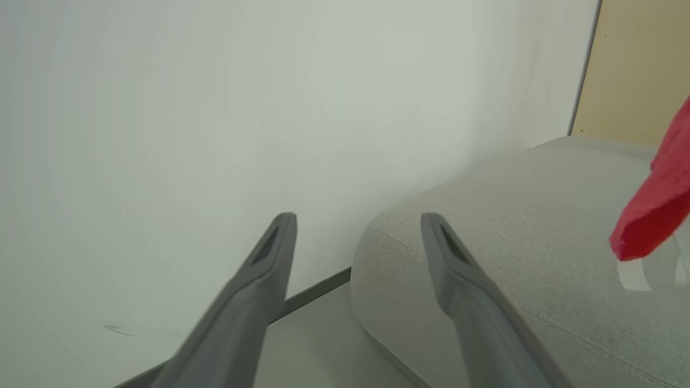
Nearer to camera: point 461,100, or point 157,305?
point 157,305

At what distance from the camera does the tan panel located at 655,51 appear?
roughly 102.8 centimeters

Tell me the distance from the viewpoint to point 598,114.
roughly 132.2 centimeters

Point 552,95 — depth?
roughly 144.1 centimeters

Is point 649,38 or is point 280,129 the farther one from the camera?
point 649,38

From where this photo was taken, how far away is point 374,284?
roughly 61.0 centimeters

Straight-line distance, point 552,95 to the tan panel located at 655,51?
roughly 43.9 centimeters

